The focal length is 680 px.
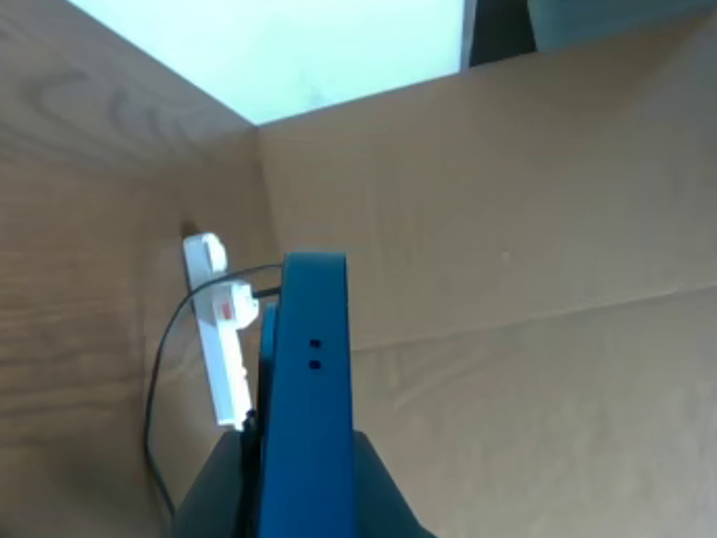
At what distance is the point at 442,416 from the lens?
1103 mm

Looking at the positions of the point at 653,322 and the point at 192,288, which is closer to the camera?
the point at 192,288

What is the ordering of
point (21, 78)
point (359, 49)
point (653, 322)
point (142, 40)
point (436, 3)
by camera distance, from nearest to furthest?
point (21, 78) < point (142, 40) < point (436, 3) < point (359, 49) < point (653, 322)

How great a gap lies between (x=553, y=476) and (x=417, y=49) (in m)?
0.668

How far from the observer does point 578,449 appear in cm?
107.1

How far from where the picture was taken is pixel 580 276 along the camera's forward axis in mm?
1068

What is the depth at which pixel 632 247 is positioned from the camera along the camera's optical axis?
1.053 metres

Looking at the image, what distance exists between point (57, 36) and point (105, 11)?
85 millimetres

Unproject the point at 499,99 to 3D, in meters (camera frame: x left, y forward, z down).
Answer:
(-0.221, 1.083, -0.271)

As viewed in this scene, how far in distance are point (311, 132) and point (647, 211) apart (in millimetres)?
539

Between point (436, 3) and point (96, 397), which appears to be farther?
point (436, 3)

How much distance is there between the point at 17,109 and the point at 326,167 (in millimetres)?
703

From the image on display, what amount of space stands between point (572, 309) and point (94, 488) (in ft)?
2.596

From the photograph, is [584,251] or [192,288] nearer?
[192,288]

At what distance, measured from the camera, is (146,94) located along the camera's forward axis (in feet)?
2.327

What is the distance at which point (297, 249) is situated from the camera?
3.766 ft

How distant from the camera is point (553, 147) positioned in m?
1.069

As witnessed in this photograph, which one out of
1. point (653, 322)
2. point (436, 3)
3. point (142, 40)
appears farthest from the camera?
point (653, 322)

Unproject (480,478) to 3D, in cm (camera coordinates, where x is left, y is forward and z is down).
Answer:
(-18.6, 109.2, 32.4)

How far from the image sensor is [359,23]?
0.773 m

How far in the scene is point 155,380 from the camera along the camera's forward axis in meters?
0.604

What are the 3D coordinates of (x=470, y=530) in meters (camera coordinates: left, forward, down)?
(-0.169, 1.091, 0.403)

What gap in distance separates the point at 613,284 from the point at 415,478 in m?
0.429
